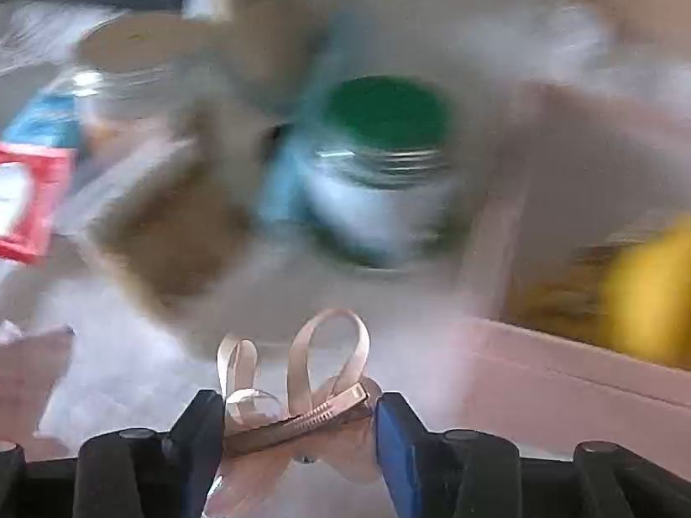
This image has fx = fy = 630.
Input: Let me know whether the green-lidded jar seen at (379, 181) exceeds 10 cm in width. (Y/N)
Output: N
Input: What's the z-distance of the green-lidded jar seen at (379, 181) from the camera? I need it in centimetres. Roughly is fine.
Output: I'd say 27 cm.
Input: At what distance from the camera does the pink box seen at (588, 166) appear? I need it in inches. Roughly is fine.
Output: Close to 13 in.
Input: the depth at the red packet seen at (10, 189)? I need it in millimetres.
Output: I'd estimate 333 mm.
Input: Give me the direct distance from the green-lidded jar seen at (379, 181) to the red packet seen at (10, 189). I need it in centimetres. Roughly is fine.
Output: Roughly 21 cm.
